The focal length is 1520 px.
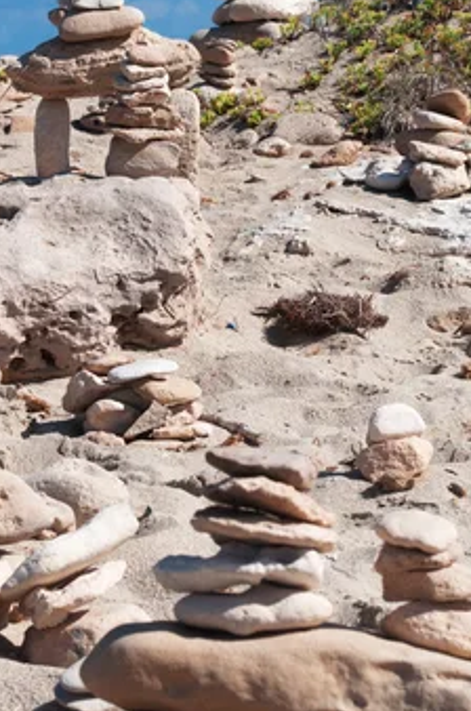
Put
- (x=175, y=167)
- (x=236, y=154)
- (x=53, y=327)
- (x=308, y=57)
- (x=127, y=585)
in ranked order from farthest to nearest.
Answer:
(x=308, y=57) → (x=236, y=154) → (x=175, y=167) → (x=53, y=327) → (x=127, y=585)

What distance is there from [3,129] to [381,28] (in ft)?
13.0

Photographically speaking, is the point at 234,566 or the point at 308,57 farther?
the point at 308,57

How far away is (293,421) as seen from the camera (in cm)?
709

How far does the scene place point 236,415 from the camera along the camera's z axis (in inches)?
281

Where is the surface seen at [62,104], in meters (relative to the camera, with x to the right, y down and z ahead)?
(-1.19, -1.73, 10.40)

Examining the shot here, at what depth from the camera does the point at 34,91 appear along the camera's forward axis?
33.6 ft

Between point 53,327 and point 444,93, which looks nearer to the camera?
point 53,327

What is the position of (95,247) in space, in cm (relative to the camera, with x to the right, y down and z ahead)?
(-72, -55, 777)

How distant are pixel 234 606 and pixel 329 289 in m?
5.79

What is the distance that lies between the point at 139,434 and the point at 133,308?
43.7 inches

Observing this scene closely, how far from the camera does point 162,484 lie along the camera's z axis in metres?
6.21

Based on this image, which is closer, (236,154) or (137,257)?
(137,257)

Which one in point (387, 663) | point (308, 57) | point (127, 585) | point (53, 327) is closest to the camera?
point (387, 663)

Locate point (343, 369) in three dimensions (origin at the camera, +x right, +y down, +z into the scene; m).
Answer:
(0.56, 0.07, 7.92)

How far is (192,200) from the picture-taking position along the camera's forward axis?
8514 mm

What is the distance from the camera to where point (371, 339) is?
27.4ft

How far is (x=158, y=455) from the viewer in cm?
662

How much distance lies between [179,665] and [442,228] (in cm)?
712

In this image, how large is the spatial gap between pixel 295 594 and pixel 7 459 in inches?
131

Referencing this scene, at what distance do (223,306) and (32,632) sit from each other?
13.9ft

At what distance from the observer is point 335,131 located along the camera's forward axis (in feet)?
41.1

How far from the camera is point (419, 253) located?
971 cm
